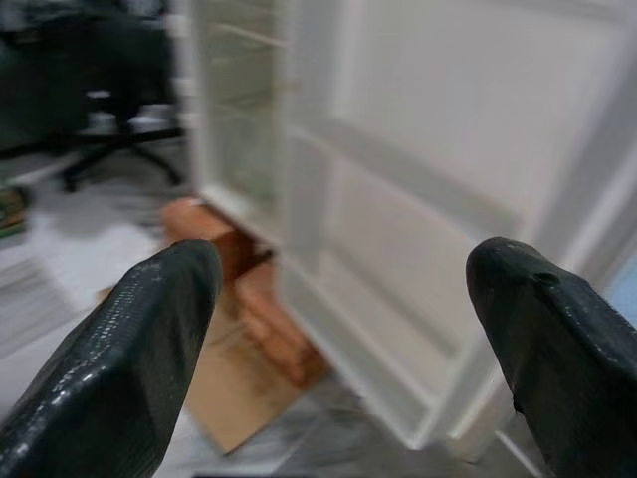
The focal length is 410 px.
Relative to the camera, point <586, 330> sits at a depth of 2.4 in.
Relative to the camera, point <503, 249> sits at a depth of 3.6 in.
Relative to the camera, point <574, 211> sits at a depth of 12.5 in.
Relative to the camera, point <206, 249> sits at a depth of 3.8 in.
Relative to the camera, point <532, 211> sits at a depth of 11.9 in.
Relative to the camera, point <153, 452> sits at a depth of 2.7 in.
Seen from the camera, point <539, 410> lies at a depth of 2.9 in.
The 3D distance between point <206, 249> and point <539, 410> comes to 3.0 in.
